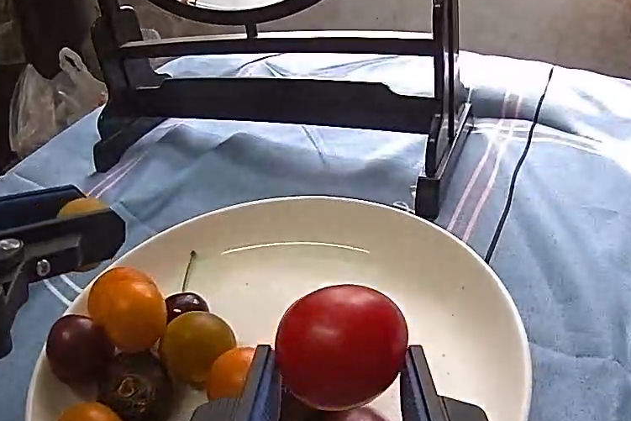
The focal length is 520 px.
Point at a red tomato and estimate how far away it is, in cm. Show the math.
Location: (344, 334)
Opposite edges: (276, 347), (407, 347)
Size in the image = 407 - 276 = 131 px
Real size ~ 3.0 cm
Distance from the camera = focal length * real size / size in the image = 520 * 3.0 / 131 = 11.9 cm
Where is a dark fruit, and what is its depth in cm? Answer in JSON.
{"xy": [78, 349], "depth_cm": 23.7}
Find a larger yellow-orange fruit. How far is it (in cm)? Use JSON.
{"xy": [125, 301], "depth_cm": 24.5}
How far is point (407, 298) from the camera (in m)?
0.291
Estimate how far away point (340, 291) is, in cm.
11.9
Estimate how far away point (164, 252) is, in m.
0.321
